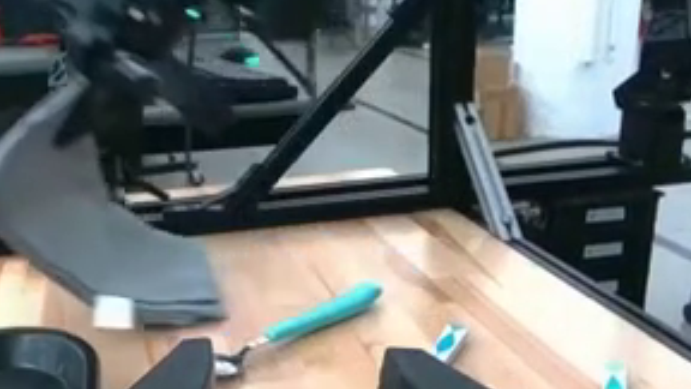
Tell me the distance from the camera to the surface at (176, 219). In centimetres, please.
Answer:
73.7 cm.
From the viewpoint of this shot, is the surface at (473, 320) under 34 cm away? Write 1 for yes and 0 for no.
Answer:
0
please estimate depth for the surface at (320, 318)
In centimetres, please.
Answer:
55.2 cm.
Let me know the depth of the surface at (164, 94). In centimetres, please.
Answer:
51.7 cm.
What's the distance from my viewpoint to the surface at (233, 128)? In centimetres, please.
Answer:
104.2 cm.
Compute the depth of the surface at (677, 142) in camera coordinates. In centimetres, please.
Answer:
92.3 cm.
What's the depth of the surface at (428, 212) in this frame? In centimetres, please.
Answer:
81.5 cm.
